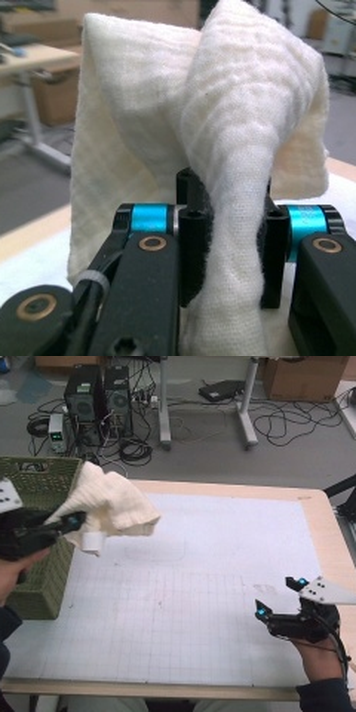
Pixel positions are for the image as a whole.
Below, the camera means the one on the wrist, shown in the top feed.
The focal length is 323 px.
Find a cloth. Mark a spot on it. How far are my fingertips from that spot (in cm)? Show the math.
Where the fingertips would meet: at (216, 199), depth ≈ 11.4 cm
Cloth: at (223, 134), depth ≈ 8.1 cm
Ahead = object depth - fingertip depth = 8.1 - 11.4 = -3.3 cm
Right of the fingertips ≈ -0.1 cm
Down from the fingertips ≈ -1.9 cm
Distance = √(ahead² + right² + down²) = √((-3.3)² + (-0.1)² + (-1.9)²) = 3.8 cm
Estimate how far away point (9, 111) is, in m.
1.783
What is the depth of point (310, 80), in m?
0.096
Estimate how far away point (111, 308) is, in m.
0.055
